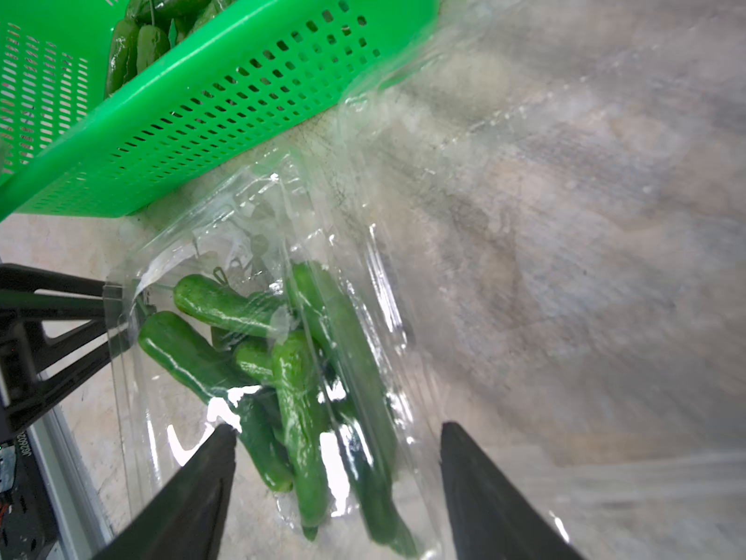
The gripper is lined up with the green basket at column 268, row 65 once it moves 3.3 centimetres left and 10.1 centimetres up.
Depth-wise, along the approach, the green basket lies in front of the fingers by 10.4 centimetres.
